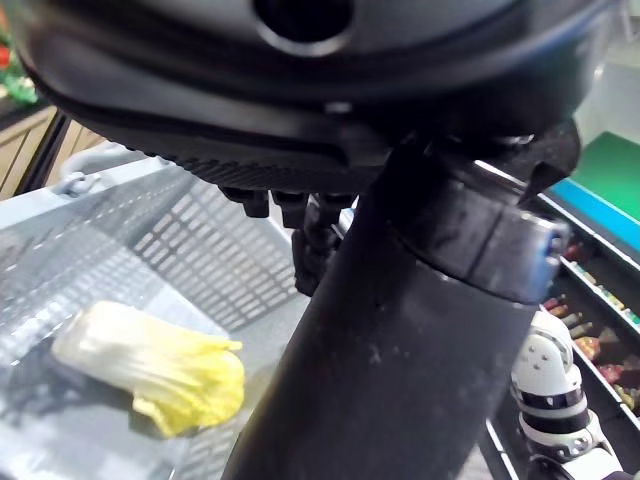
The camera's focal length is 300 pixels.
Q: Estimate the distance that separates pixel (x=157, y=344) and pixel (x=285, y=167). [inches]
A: 12.2 in
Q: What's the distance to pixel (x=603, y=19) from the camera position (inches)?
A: 1.8 in
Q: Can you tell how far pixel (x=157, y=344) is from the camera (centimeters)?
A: 30.5 cm
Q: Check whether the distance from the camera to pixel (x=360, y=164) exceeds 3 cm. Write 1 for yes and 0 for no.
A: 1
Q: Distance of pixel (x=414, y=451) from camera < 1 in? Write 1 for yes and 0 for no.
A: 0
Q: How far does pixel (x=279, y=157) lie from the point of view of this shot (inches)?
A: 2.4 in
